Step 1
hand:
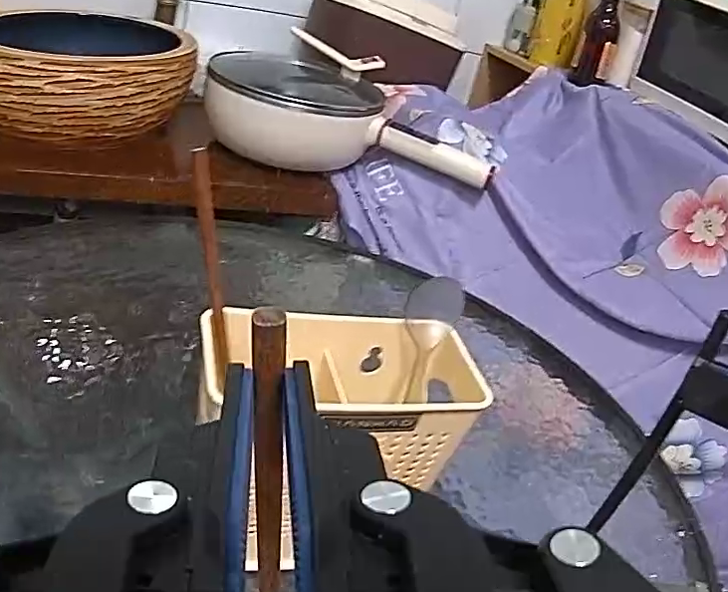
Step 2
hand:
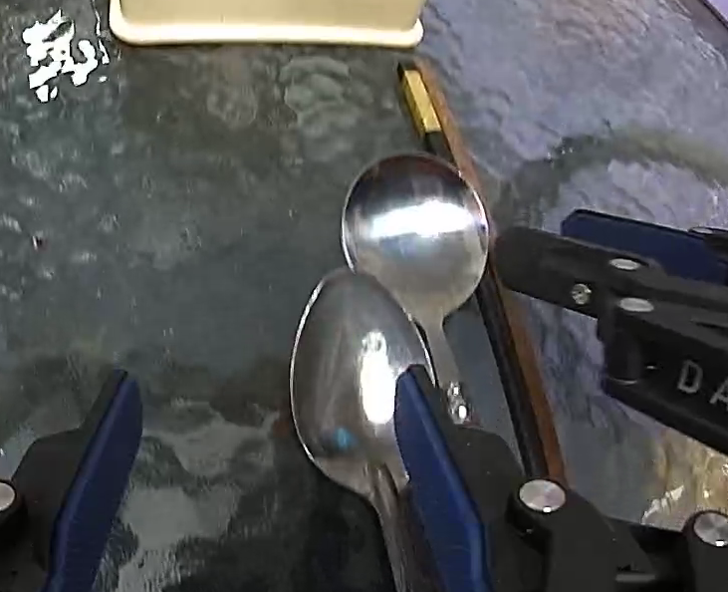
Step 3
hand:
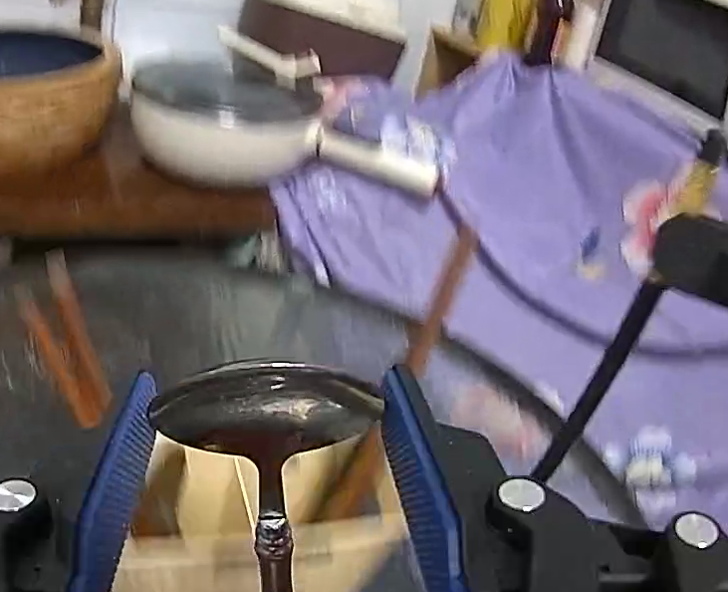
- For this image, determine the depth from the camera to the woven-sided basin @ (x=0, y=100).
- Somewhere near 60.8 cm.
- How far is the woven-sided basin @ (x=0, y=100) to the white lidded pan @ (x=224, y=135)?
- It's about 29.3 cm.
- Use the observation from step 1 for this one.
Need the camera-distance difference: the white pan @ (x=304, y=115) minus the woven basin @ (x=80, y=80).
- Looks like 12.7 cm.
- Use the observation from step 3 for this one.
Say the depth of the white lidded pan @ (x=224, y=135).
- Somewhere near 75.4 cm.
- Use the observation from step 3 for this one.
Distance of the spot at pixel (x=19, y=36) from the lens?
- It's about 84.1 cm away.
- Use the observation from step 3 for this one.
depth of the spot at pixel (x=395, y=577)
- Somewhere near 41.4 cm.
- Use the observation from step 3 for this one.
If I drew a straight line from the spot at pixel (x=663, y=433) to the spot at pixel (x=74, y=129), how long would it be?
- It's about 87.8 cm.
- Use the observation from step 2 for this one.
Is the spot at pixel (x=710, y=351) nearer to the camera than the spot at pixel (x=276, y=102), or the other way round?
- The spot at pixel (x=710, y=351), I think.
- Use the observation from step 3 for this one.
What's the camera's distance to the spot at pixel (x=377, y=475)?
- Depth: 30.7 cm.
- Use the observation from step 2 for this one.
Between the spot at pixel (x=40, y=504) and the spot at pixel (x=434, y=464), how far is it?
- ~6.1 cm
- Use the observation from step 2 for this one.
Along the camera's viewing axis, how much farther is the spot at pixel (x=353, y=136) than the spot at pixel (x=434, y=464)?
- I'd say 11.8 cm.
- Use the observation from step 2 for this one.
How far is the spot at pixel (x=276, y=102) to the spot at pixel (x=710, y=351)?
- Around 17.3 cm, point to point.
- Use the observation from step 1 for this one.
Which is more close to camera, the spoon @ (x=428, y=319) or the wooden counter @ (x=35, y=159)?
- The spoon is nearer the lens.
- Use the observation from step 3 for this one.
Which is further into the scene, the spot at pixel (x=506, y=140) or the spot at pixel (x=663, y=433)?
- The spot at pixel (x=506, y=140) is the farther one.
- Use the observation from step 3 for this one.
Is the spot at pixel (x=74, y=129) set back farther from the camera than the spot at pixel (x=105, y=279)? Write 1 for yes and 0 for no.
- 1
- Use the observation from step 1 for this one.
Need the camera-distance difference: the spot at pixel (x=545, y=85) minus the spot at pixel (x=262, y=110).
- By about 34.9 cm.
